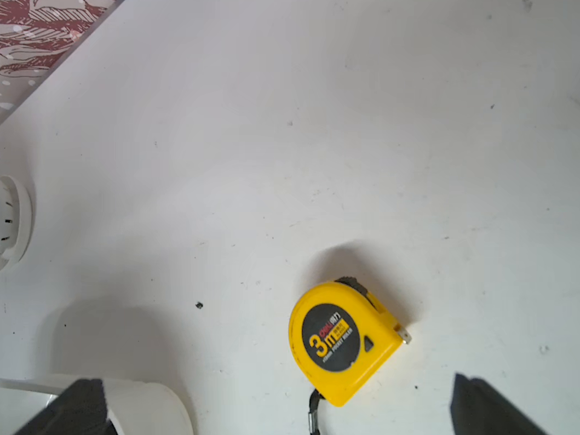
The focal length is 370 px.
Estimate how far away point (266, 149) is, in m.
0.28
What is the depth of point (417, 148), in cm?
21.9
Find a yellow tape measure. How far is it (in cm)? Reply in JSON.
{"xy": [345, 335], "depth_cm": 20.4}
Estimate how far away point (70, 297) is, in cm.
39.9
